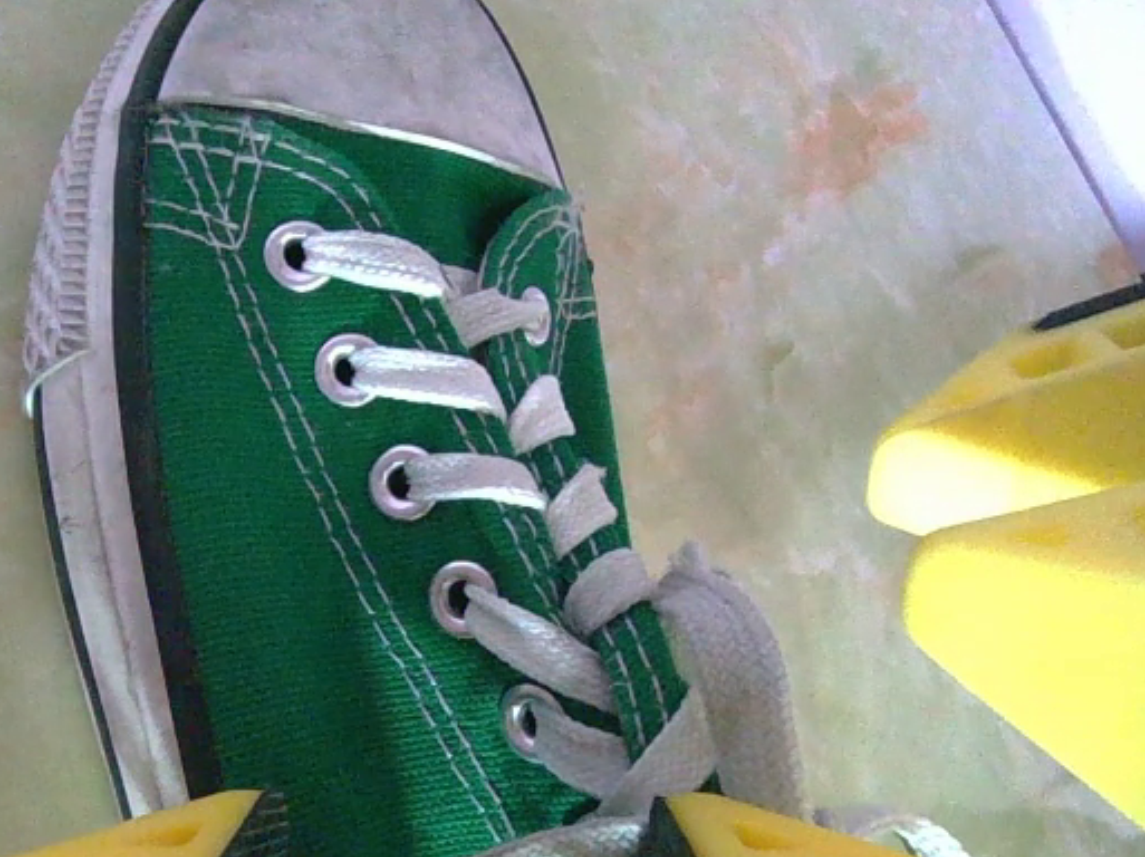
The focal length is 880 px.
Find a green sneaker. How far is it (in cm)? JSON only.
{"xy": [355, 585], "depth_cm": 10.6}
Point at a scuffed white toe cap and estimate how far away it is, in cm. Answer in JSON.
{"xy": [400, 50], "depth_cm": 13.3}
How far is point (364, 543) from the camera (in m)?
0.11
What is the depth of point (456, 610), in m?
0.11
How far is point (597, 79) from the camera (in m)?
0.24
